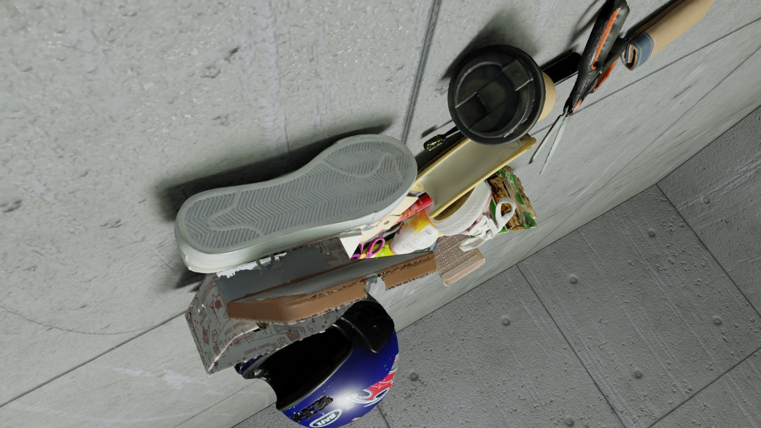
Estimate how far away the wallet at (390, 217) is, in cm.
77.2
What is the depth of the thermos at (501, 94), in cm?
54.9
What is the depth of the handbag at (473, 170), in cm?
74.3
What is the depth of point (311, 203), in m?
0.47
